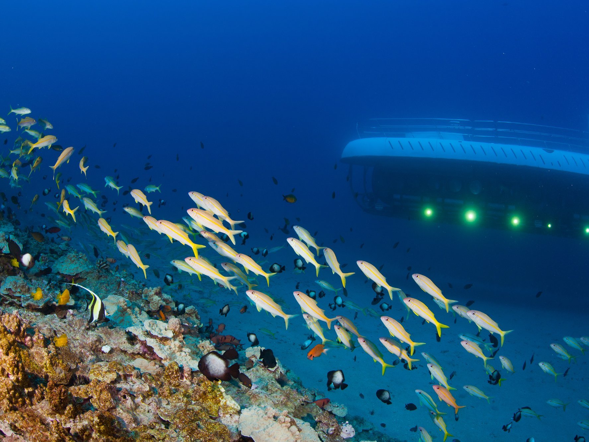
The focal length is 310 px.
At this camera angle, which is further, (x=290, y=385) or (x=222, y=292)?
(x=222, y=292)

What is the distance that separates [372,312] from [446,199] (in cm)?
1106

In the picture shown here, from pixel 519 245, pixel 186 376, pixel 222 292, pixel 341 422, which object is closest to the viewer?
pixel 186 376

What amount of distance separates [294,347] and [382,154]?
37.4 ft

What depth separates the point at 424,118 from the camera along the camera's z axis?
614 inches

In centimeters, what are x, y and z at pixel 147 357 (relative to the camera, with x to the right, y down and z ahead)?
(-189, 176, 390)

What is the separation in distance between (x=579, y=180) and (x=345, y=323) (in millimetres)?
16817

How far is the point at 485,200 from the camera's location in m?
16.8

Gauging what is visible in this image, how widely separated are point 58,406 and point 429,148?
55.9ft

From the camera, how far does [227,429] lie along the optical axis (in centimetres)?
290

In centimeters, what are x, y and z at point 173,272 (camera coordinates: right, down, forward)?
(-543, 230, 1361)

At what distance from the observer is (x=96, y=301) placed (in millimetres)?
3232

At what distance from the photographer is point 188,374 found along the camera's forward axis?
3.49 metres

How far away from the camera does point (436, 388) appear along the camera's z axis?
5.13 metres

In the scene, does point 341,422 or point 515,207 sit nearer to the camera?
point 341,422

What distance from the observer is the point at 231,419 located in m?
3.12

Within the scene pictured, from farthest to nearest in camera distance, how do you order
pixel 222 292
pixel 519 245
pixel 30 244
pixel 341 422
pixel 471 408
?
pixel 519 245, pixel 222 292, pixel 471 408, pixel 30 244, pixel 341 422

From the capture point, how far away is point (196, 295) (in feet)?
38.3

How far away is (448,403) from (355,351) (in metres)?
5.76

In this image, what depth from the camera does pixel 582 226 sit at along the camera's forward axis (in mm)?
16267

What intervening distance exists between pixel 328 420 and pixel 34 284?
502cm

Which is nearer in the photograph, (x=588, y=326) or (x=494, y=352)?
(x=494, y=352)

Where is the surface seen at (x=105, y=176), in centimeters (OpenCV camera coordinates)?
(-521, -121, 832)
